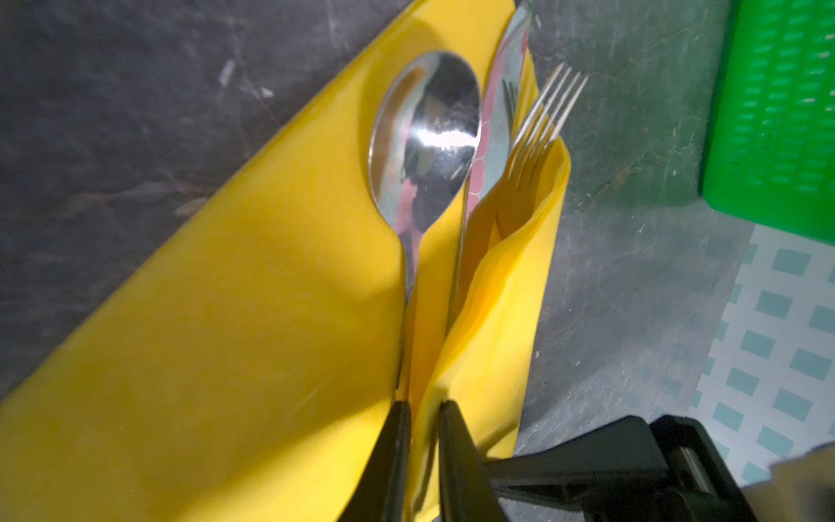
The spoon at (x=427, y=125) lies roughly 9 centimeters from the fingertips.
Aiming the tool tip at the slim shiny metal fork at (x=537, y=135) without moving forward requires 5 centimeters right and 8 centimeters up.
The gripper's remaining advance to be level with the slim shiny metal fork at (x=537, y=135) is 6 centimeters.
